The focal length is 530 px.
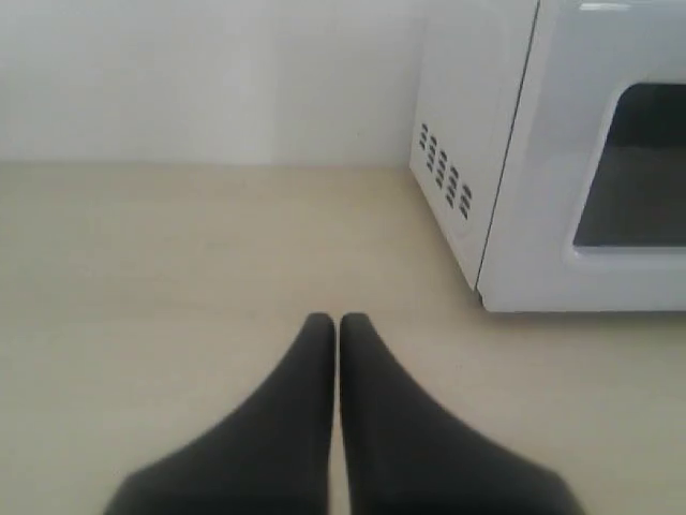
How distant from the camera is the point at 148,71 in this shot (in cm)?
61.0

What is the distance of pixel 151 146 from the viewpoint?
661 millimetres

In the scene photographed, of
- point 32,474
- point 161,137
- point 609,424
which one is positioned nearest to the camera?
point 32,474

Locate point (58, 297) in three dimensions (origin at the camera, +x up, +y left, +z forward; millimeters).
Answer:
(-52, 230, 434)

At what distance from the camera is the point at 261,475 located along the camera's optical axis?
0.179 ft

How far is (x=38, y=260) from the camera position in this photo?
18.90 inches

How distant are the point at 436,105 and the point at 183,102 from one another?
0.30 meters

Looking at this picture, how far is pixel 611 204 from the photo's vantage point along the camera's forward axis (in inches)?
14.68

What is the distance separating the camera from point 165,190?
0.62m

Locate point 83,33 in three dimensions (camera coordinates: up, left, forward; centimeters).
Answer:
(21.9, 28.3, 58.5)

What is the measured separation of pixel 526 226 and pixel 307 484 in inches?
13.65

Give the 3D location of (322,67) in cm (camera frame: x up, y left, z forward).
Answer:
(19.4, 2.2, 61.5)

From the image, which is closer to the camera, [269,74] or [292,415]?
[292,415]

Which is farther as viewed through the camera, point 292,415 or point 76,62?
point 76,62

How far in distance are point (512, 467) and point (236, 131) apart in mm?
634

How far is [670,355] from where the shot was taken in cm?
40.3

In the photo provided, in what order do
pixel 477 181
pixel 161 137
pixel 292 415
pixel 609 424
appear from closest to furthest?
1. pixel 292 415
2. pixel 609 424
3. pixel 477 181
4. pixel 161 137

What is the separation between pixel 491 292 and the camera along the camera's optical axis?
0.40 m

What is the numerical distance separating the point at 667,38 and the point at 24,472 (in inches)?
17.29

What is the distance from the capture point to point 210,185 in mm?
638

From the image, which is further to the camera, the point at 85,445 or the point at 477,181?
the point at 477,181

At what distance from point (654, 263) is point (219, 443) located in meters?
0.42

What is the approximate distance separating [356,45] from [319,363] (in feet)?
1.86
